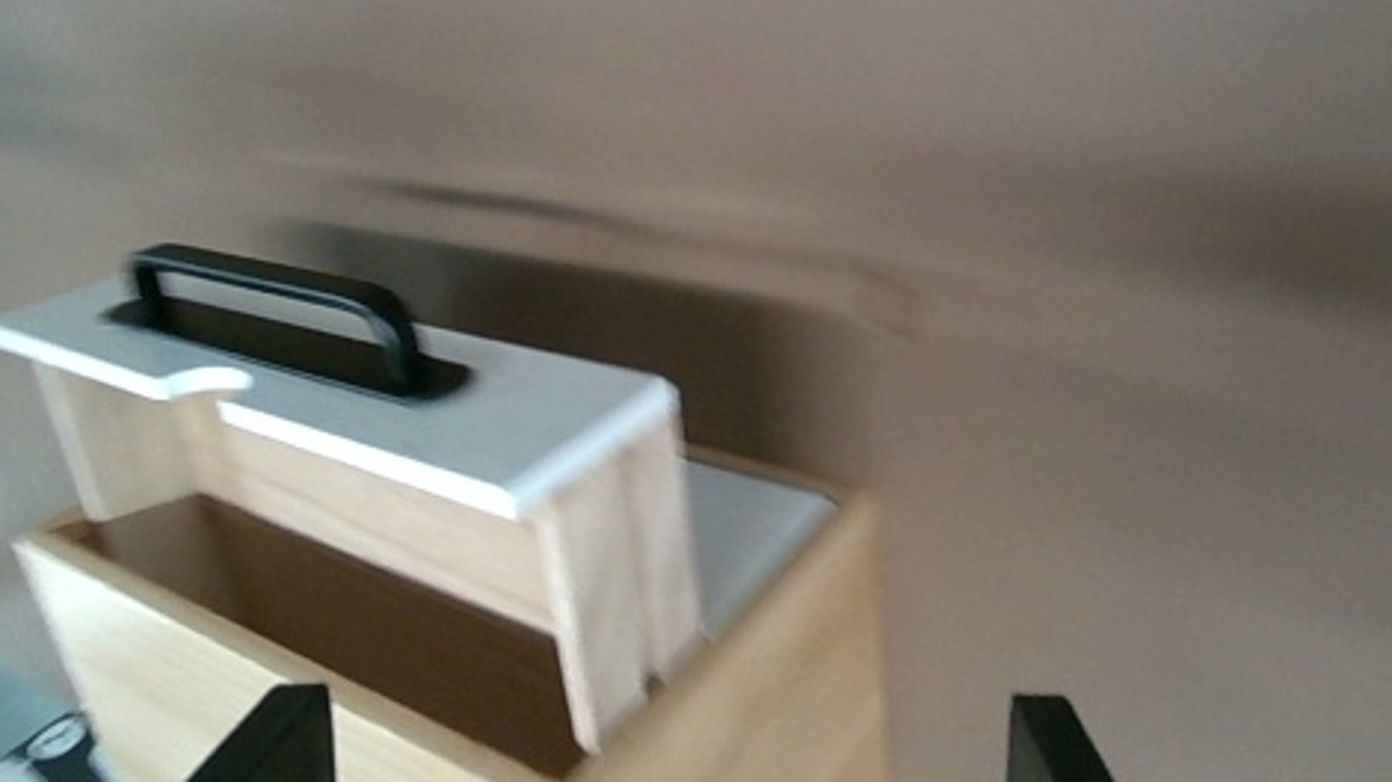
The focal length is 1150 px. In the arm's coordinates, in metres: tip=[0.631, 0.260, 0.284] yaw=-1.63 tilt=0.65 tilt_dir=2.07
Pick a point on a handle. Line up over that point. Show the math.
Handle: at (383, 315)
Where the gripper would land: (1180, 161)
Error right in the image ~ -0.221 m
Error up in the image ~ -0.047 m
Image right, in the arm's axes = (cos(yaw), sin(yaw)) = (cos(-1.63), sin(-1.63)) = (-0.059, -0.998)
Image up, in the arm's axes = (-sin(yaw), cos(yaw)) = (0.998, -0.059)
Move = error right * image right + error up * image up = -0.221 * (-0.059, -0.998) + (-0.047) * (0.998, -0.059) = (-0.034, 0.223) m
Target = tip + move = (0.631, 0.260) + (-0.034, 0.223) = (0.597, 0.483) m
Length of the move = sqrt((-0.034)**2 + 0.223**2) = 0.226 m
Already lined up (within 0.02 m)? 0.226 >= 0.02, so no
